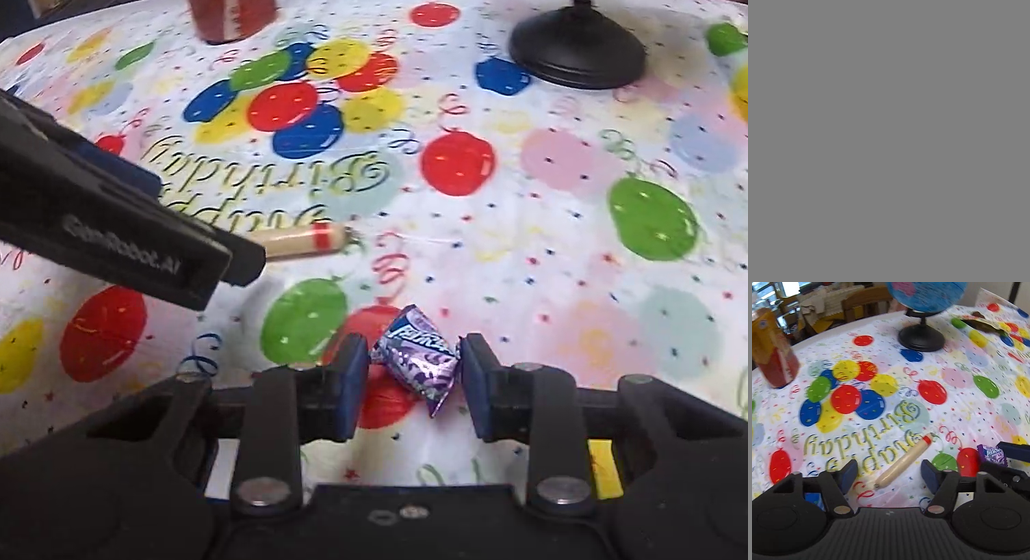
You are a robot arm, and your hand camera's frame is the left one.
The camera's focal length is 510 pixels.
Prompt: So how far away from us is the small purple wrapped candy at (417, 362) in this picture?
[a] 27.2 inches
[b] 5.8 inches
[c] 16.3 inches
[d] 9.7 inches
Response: [b]

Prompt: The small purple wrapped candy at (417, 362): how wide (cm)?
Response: 1.9 centimeters

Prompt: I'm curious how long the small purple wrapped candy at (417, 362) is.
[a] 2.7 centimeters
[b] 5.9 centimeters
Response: [a]

